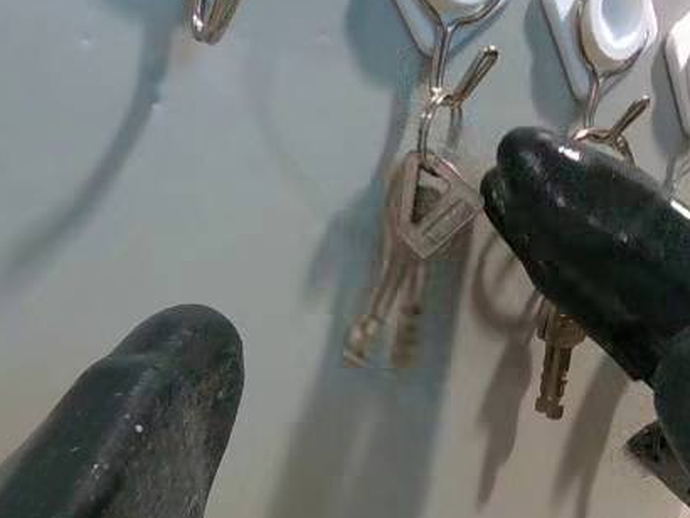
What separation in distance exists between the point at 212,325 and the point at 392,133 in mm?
94

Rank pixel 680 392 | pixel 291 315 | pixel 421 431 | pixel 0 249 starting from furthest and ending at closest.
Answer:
1. pixel 421 431
2. pixel 291 315
3. pixel 0 249
4. pixel 680 392

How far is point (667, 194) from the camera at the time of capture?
0.15 meters

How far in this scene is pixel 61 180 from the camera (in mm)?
139

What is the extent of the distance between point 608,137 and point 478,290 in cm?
6.5

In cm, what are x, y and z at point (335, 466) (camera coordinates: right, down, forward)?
(-0.2, 5.8, 18.8)

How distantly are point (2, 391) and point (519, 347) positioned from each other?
14.6 centimetres

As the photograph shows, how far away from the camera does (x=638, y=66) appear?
215 millimetres

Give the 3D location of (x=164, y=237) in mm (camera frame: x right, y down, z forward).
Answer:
(-38, -4, 151)

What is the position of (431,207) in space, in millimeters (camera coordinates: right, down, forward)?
(24, -14, 186)

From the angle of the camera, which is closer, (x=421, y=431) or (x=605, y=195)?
(x=605, y=195)

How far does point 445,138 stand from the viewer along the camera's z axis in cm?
18.3

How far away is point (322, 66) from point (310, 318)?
0.06 meters

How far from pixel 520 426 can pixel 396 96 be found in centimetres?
12.0

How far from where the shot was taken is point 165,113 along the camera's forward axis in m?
0.15

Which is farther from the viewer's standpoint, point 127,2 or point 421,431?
point 421,431

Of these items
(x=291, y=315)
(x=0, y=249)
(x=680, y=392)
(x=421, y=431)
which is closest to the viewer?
(x=680, y=392)

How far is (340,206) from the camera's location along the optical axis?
17.2 cm

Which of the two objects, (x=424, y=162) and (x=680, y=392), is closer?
(x=680, y=392)

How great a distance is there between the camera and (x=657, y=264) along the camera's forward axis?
0.14 m

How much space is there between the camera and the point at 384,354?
0.19 m

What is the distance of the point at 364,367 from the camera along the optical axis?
0.19m

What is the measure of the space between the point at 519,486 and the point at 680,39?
16.3cm
